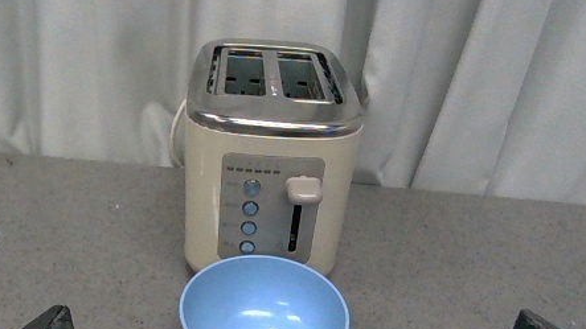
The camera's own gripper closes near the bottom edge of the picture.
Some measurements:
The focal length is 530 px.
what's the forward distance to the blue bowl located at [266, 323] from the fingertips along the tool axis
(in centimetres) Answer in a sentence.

Ignoring sideways offset, the blue bowl located at [266, 323] is ahead of the fingertips along the gripper's axis by 29.2 cm.

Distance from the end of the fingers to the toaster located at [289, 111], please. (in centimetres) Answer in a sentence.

The straight-line distance between the gripper tips and the toaster located at [289, 111] is 34.6 cm.

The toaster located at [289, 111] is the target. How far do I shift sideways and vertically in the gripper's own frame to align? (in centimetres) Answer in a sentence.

The sideways and vertical offset from the gripper's axis to the toaster located at [289, 111] is 3.2 cm to the right and 6.5 cm down.

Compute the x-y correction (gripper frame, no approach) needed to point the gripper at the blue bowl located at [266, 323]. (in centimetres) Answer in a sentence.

The in-plane displacement from the gripper axis to the blue bowl located at [266, 323] amounts to 1.6 cm to the right and 24.6 cm down.

